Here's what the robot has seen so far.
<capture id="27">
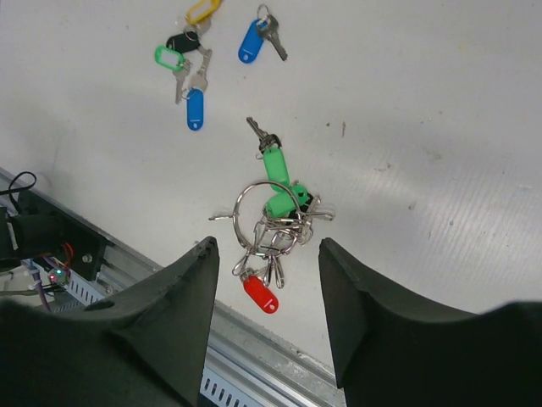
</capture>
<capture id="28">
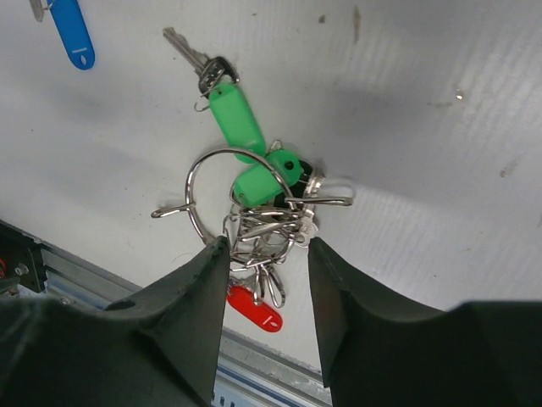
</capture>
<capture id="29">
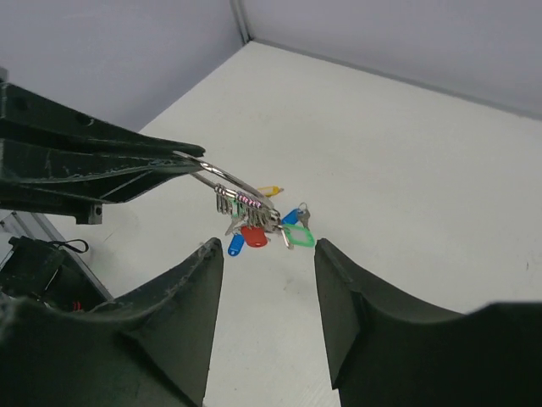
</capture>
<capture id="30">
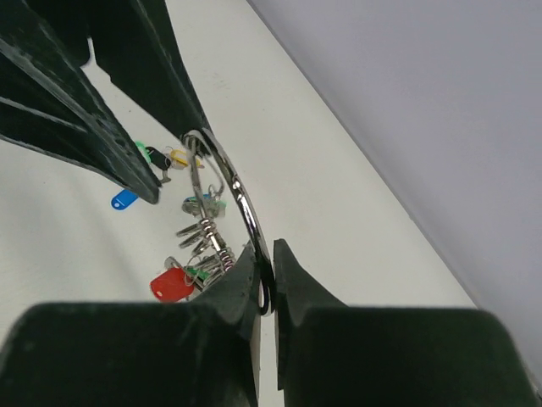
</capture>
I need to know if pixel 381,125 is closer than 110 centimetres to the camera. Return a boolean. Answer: True
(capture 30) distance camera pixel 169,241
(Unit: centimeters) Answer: Approximately 46.3 centimetres.
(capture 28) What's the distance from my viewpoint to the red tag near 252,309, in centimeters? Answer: Approximately 25.0 centimetres.
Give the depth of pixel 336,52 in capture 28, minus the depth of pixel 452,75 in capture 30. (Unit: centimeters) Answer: -42.5 centimetres.
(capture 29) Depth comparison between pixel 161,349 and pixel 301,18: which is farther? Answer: Pixel 301,18.
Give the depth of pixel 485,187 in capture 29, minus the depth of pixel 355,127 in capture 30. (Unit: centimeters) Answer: -23.5 centimetres.
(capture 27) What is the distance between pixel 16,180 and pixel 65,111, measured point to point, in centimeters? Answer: Approximately 16.2 centimetres.
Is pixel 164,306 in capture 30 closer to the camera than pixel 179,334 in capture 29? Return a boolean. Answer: True
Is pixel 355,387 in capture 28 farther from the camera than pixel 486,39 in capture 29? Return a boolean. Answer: False
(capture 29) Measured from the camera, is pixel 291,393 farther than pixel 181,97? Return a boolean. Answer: False
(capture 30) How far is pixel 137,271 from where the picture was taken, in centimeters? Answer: Approximately 42.7 centimetres.
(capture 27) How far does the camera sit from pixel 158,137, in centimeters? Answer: Approximately 41.8 centimetres.
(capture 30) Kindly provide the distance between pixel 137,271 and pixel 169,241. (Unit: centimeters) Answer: Approximately 5.9 centimetres.
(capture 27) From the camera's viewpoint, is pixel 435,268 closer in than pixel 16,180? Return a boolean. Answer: True
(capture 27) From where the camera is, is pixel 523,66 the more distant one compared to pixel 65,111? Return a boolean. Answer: False
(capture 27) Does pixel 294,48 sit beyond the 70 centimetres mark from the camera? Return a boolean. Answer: False
